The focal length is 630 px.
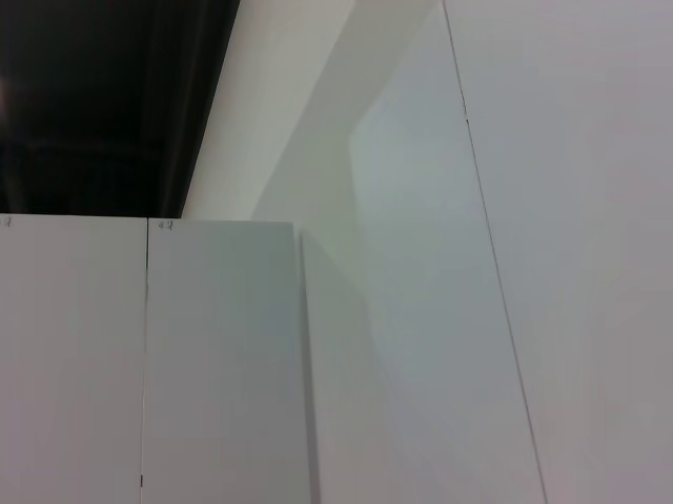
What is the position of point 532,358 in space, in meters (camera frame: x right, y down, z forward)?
(0.189, 0.105, 0.642)

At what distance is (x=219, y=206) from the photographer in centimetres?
209.4

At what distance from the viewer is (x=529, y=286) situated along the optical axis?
645mm

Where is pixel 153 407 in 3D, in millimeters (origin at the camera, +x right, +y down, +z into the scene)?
(-368, 298, 1235)

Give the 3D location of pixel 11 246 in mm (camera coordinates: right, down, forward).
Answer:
(-658, -15, 1271)

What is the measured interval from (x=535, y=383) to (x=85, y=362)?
916 mm

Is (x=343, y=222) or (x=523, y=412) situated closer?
(x=523, y=412)

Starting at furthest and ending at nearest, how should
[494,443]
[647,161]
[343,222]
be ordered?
1. [343,222]
2. [494,443]
3. [647,161]

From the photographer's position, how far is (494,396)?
70.0cm

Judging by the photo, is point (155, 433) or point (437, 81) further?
point (155, 433)

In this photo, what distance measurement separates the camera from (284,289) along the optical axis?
1360 mm

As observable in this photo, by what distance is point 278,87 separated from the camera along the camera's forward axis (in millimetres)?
1481

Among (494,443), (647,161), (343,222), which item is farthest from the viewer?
(343,222)

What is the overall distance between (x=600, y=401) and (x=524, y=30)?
36.9 centimetres

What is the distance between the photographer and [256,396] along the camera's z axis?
1.280 metres

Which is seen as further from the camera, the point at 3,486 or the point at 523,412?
the point at 3,486

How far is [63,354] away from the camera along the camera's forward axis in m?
1.233

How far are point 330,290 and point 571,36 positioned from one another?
2.231 ft

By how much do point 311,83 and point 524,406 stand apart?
0.816 m

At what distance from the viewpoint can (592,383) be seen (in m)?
0.568

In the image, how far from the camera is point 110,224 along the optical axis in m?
1.324

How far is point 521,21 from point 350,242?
1.656ft

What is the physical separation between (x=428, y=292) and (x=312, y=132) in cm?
53.5
